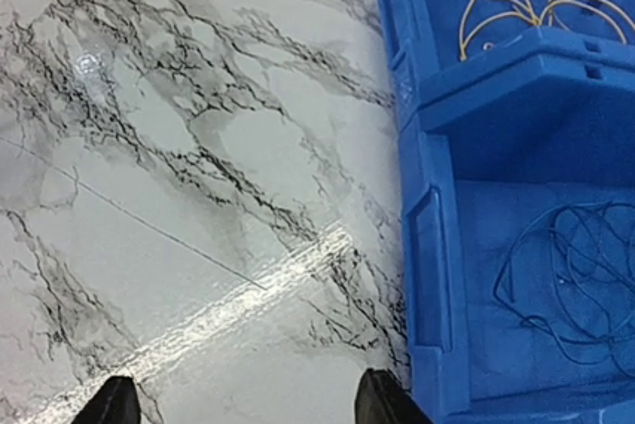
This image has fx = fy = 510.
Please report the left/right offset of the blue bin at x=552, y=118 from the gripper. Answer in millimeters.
right 147 millimeters
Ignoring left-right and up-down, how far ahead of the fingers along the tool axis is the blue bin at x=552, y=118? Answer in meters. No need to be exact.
0.14 meters
